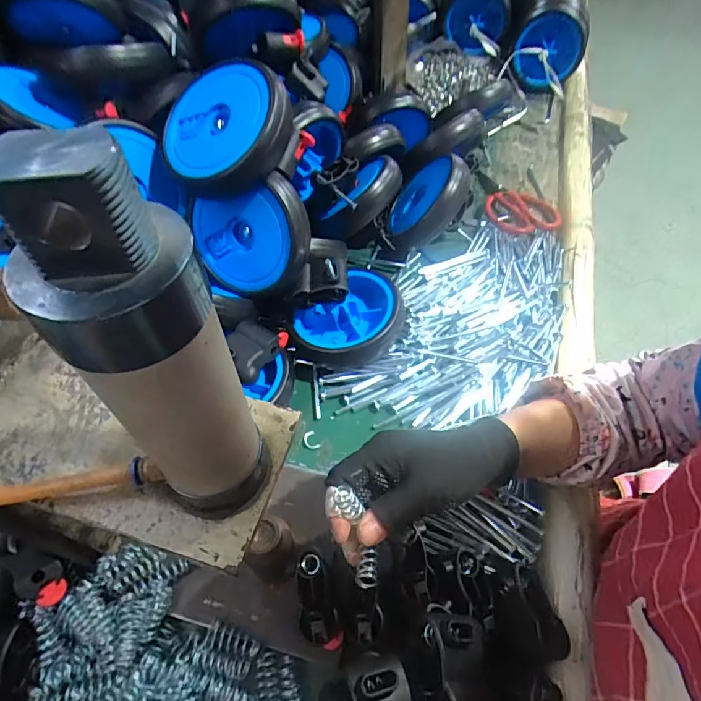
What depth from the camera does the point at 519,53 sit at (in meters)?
0.835

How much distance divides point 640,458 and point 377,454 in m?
0.234

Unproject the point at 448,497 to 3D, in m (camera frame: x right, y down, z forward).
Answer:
(0.068, 0.103, 0.314)

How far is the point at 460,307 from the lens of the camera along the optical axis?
542 millimetres

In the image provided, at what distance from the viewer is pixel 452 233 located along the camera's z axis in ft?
2.087

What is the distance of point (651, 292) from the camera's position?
148.2cm

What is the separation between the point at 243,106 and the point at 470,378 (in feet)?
1.142

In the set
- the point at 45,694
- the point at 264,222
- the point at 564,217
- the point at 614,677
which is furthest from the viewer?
the point at 564,217

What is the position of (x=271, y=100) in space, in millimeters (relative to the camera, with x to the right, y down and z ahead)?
(-70, -220, 395)

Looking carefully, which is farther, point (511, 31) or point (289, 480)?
point (511, 31)

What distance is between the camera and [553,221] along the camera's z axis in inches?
25.19

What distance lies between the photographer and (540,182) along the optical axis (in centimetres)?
71.0

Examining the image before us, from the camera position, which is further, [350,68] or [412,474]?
[350,68]

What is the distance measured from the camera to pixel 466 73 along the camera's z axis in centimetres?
87.5

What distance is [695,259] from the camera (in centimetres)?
156.0

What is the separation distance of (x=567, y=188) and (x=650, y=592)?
0.584m

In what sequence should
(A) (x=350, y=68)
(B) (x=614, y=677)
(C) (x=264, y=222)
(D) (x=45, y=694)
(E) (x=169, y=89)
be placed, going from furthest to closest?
(A) (x=350, y=68) > (E) (x=169, y=89) > (C) (x=264, y=222) > (D) (x=45, y=694) > (B) (x=614, y=677)

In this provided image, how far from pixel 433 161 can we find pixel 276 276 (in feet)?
1.000

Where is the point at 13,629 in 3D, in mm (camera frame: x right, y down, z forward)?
(-249, 206, 332)

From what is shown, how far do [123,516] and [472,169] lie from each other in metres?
0.665

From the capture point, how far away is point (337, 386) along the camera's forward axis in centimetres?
50.3

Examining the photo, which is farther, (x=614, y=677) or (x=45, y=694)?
(x=45, y=694)

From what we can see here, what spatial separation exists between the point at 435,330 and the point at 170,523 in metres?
0.372
